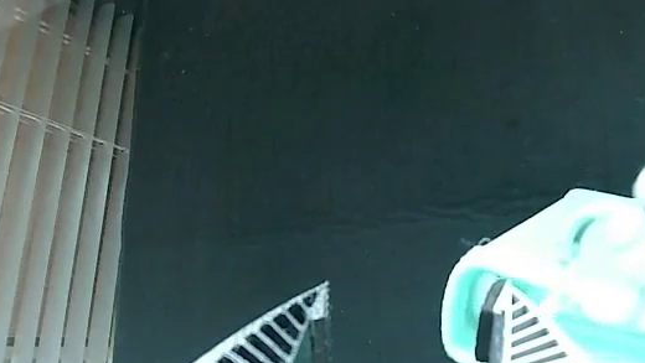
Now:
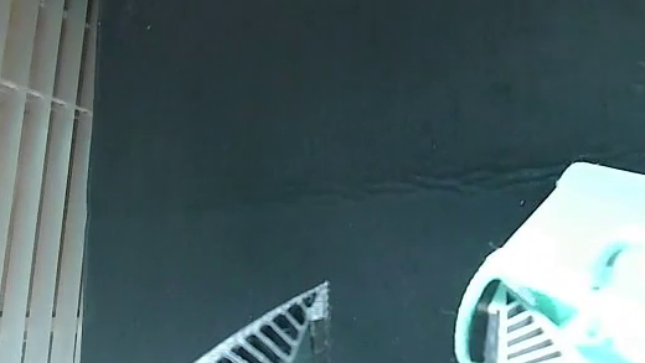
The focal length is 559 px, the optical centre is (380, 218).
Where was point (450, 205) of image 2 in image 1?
[460, 233]
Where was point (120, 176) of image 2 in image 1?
[154, 209]
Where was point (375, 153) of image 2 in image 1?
[389, 184]
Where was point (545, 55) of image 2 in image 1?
[547, 92]
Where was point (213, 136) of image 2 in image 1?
[240, 171]
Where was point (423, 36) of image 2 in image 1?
[434, 77]
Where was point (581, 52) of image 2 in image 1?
[581, 89]
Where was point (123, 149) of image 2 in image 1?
[157, 184]
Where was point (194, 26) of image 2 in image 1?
[224, 71]
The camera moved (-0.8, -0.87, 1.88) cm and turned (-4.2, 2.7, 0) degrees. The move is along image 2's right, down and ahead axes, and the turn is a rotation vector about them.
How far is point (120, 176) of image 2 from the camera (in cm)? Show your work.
Same point in image 1: (154, 209)
Lens distortion: small
Without the rotation = (154, 209) rotated by (4.2, -2.7, 0) degrees = (122, 167)
Shift in y = 167 - 176 = -9 px, too small to triangulate
Estimated depth ≈ 45.3 cm
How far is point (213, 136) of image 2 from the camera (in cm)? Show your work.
Same point in image 1: (240, 171)
Lens distortion: small
Without the rotation = (240, 171) rotated by (4.2, -2.7, 0) degrees = (210, 128)
Shift in y = 128 - 136 = -8 px, too small to triangulate
Estimated depth ≈ 41.6 cm
